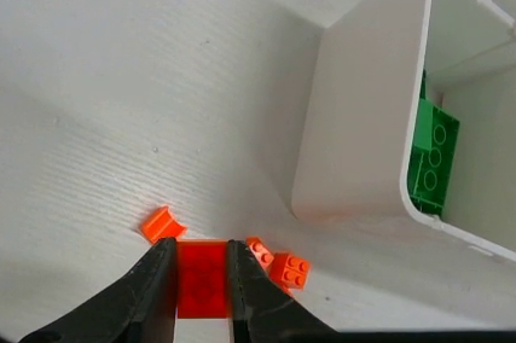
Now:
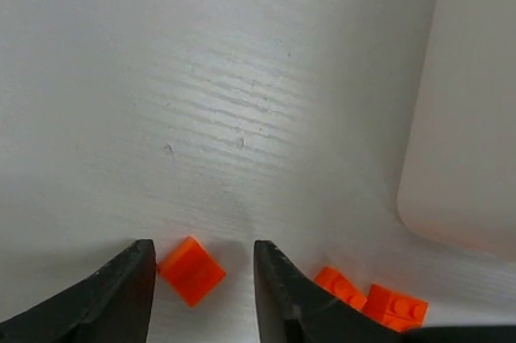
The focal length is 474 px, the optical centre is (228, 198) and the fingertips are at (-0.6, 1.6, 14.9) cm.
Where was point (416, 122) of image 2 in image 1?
[302, 150]
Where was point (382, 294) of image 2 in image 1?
[283, 254]
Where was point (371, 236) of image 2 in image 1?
[276, 218]
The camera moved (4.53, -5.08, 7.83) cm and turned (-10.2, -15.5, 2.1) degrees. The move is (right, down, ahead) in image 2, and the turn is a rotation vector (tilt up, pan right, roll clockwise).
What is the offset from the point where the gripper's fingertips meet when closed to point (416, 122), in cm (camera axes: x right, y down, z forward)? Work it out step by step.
Match in image 1: (302, 150)
Lens distortion: small
Corrected for the turn = (302, 150) rotated by (10.2, 15.5, -2.1) degrees = (445, 48)
Shift in y = 48 - 122 = -74 px
Pixels from centre = 48 - 198 = -150 px
Depth = (focal length · move down - pixels from centre · move ahead) / shift = (474 · (-5.08) - (-150) · 7.83) / (-74) = (-2407.92 - (-1174.5)) / (-74) = -1233.42 / (-74) = 16.7 cm
Right of the camera = (x - centre x) · depth / focal length = (416 - 228) · 16.7 / 474 = 6.6 cm
Down from the camera = (y - centre y) · depth / focal length = (122 - 198) · 16.7 / 474 = -2.7 cm
Offset = (right, down, depth) - fingertips = (6.6, -2.7, 16.7) - (-0.6, 1.6, 14.9) = (7.2, -4.3, 1.8) cm
Between the fingers? no
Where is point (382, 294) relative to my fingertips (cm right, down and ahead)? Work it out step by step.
Match in image 1: (283, 254)
Lens distortion: small
Corrected for the turn = (283, 254) rotated by (10.2, 15.5, -2.1) degrees = (421, 165)
Shift in y = 165 - 294 = -129 px
Pixels from centre = 165 - 198 = -33 px
Depth = (focal length · move down - pixels from centre · move ahead) / shift = (474 · (-5.08) - (-33) · 7.83) / (-129) = (-2407.92 - (-258.39)) / (-129) = -2149.53 / (-129) = 16.7 cm
Right of the camera = (x - centre x) · depth / focal length = (382 - 228) · 16.7 / 474 = 5.4 cm
Down from the camera = (y - centre y) · depth / focal length = (294 - 198) · 16.7 / 474 = 3.4 cm
Offset = (right, down, depth) - fingertips = (5.4, 3.4, 16.7) - (-0.6, 1.6, 14.9) = (6.0, 1.8, 1.8) cm
Between the fingers? no
